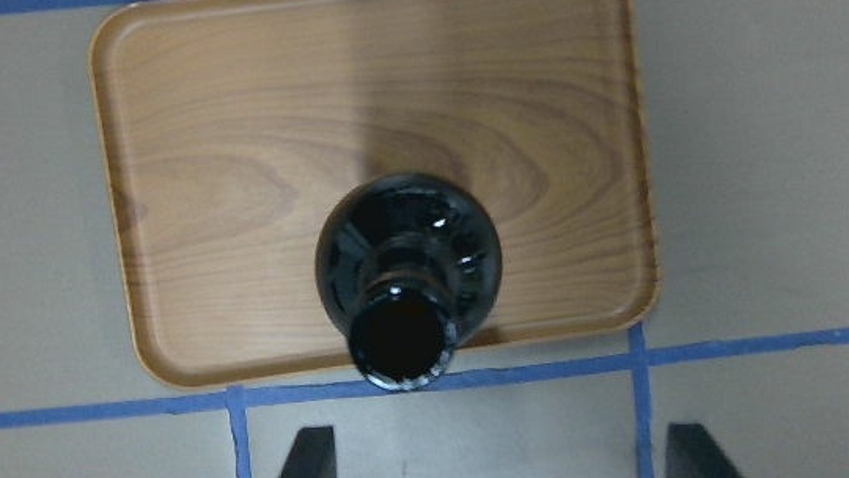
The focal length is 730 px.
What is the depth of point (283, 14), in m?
0.420
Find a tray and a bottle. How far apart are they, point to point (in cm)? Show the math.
Tray: at (485, 74), depth ≈ 42.5 cm
Bottle: at (393, 301), depth ≈ 22.1 cm
Gap in the image plane ≈ 10.9 cm
Depth gap = 42.5 − 22.1 = 20.4 cm
Straight-line distance = √(gap in the image plane² + depth gap²) = √(10.9² + 20.4²) = 23.1 cm
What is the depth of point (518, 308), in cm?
43.5
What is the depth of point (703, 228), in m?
0.440
